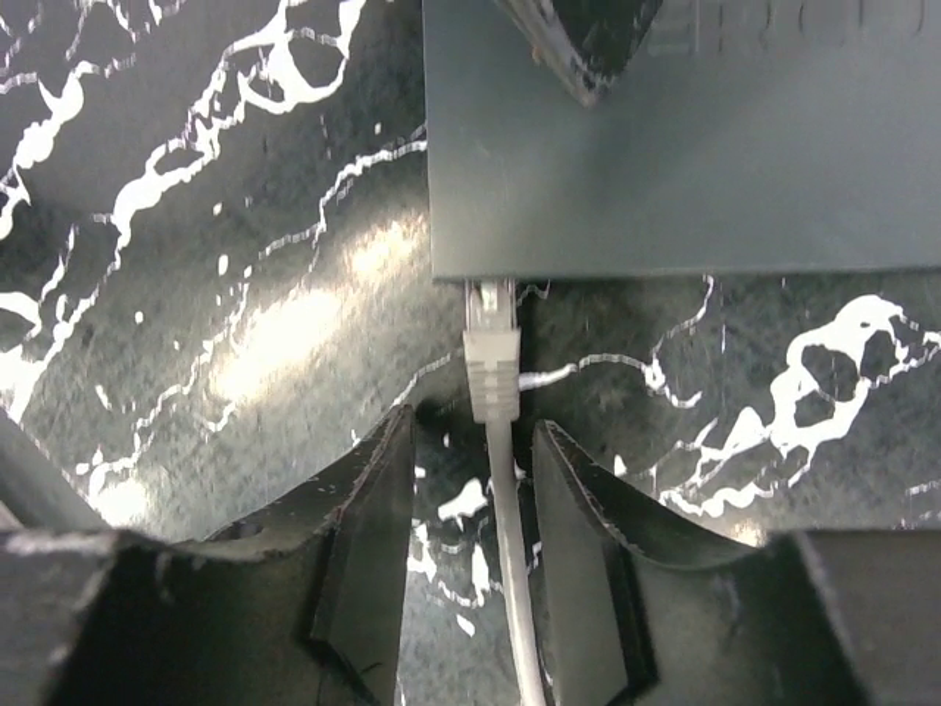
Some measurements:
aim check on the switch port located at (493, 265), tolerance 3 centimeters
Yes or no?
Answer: no
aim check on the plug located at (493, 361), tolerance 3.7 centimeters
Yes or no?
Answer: yes
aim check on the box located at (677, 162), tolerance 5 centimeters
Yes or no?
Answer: no
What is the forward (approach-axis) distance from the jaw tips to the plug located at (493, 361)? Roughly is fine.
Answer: 0.01 meters
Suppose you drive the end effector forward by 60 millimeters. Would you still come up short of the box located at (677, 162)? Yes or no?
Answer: no
